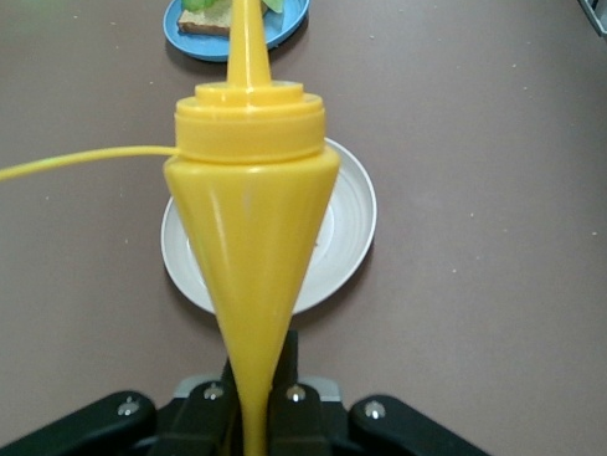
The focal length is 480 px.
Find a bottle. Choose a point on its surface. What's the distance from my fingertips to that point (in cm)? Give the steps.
Where the fingertips would meet: pixel (269, 358), depth ≈ 16.4 cm
Bottle: pixel (252, 174), depth ≈ 10.9 cm
Forward = object depth − fingertip depth = 10.9 − 16.4 = -5.5 cm
Right of the fingertips ≈ 0.0 cm
Down from the fingertips ≈ -6.2 cm
Total distance = √(forward² + right² + down²) = √((-5.5)² + 0.0² + (-6.2)²) = 8.3 cm
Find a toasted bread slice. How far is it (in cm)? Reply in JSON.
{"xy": [214, 20], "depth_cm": 62.7}
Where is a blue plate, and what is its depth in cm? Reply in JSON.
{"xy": [207, 47], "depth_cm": 62.0}
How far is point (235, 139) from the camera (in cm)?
11.1
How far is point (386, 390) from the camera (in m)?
0.358
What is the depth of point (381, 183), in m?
0.466
